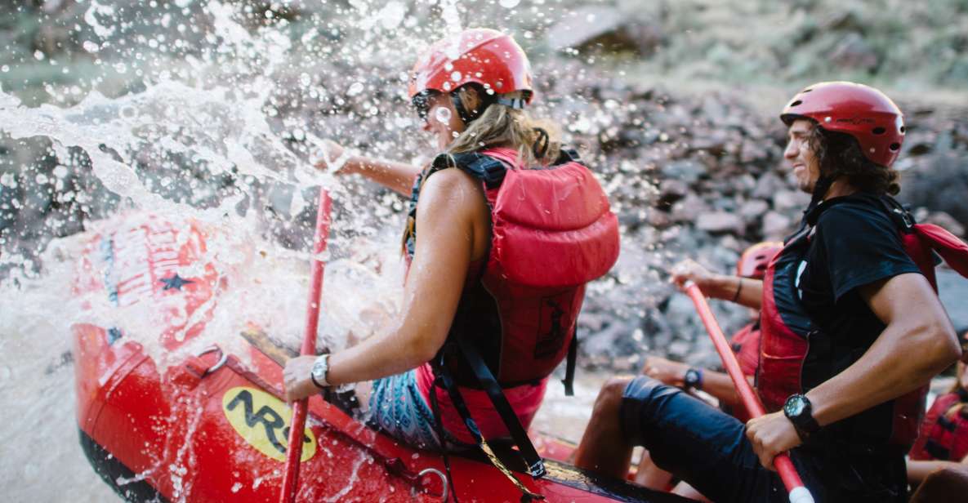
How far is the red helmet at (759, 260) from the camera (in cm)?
385.5
